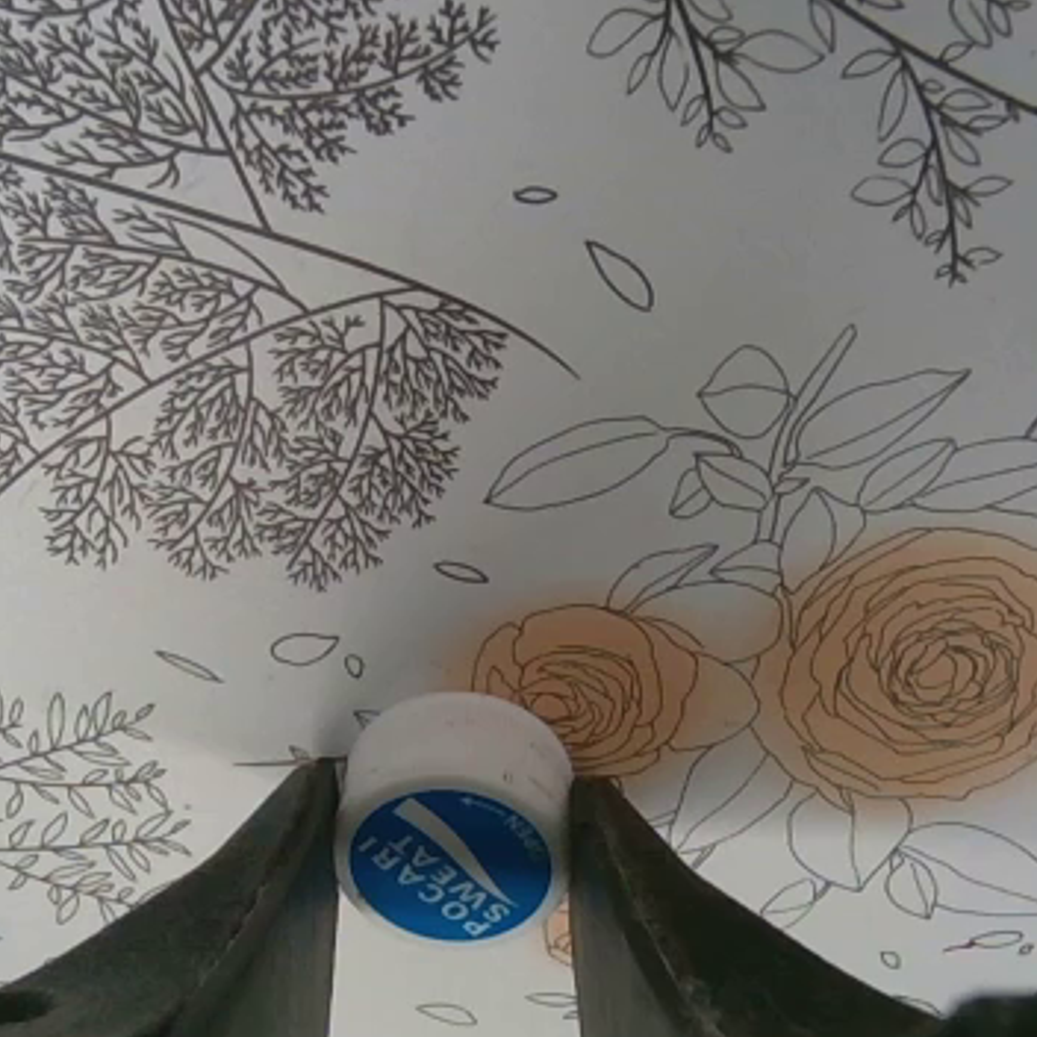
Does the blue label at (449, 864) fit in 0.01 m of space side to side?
no
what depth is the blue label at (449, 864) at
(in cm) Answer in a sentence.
From the viewpoint of this photo, the blue label at (449, 864) is 13.7 cm away.
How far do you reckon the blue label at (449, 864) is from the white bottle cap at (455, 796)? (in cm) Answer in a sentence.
From the blue label at (449, 864) to the white bottle cap at (455, 796) it is 1.0 cm.
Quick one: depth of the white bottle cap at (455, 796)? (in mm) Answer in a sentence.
The z-distance from the camera to the white bottle cap at (455, 796) is 132 mm.
